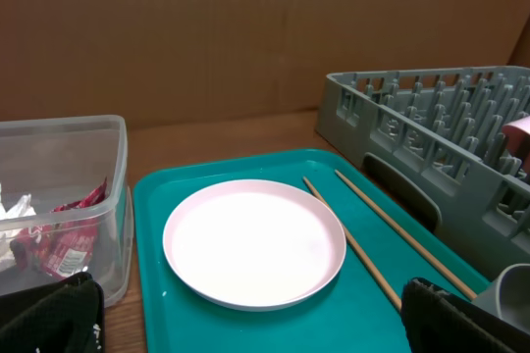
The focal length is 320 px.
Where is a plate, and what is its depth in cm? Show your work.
Pixel: (255, 241)
Endpoints: (163, 245), (345, 245)
Size in pixels = 345 - 163 = 182 px
Physical size ≈ 18.4 cm
Distance = focal length × physical size / size in pixels = 320 × 18.4 / 182 = 32.4 cm
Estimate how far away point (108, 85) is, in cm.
53.9
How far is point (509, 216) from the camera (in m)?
0.30
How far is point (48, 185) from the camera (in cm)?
38.0
